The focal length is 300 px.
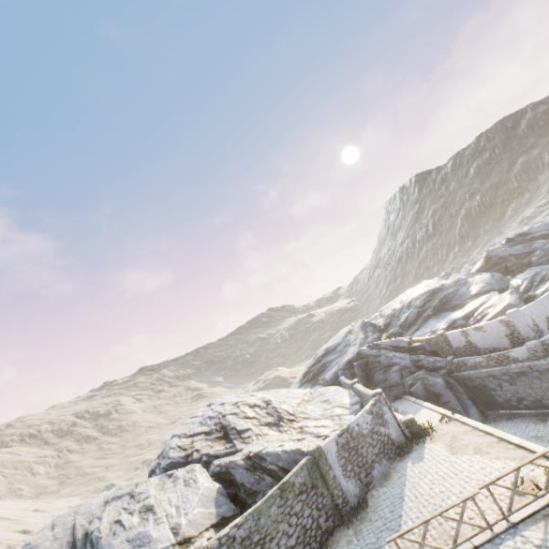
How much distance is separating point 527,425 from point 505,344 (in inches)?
207

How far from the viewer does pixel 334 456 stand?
1506 cm

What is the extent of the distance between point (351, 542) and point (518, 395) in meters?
16.4

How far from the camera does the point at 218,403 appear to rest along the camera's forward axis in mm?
27448

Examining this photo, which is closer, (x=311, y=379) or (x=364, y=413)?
(x=364, y=413)

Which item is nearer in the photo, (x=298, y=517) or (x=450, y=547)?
(x=450, y=547)

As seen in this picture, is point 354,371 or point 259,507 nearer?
point 259,507

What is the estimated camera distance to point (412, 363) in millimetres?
26602

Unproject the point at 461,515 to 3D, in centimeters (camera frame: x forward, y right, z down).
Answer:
(986, 604, 785)

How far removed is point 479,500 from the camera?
1125cm

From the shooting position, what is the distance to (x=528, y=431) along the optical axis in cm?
1918

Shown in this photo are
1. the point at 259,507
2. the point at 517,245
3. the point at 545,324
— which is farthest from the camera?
the point at 517,245

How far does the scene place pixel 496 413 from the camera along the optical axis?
2234 centimetres

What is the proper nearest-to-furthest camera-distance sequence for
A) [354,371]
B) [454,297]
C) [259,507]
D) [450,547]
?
[450,547], [259,507], [354,371], [454,297]

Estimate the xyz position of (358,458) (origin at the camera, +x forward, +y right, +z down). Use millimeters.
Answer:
(15662, 4332, 9606)

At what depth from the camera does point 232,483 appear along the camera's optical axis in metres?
15.8

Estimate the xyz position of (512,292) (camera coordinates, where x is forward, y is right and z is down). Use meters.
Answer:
(26.93, 20.93, 1.68)

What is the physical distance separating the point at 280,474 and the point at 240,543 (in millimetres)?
4323

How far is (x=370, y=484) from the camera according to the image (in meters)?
15.3

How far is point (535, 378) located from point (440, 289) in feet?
61.9

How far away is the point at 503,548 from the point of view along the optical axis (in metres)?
9.11

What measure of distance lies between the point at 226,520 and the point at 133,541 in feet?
13.6

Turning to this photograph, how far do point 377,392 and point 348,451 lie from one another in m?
4.23
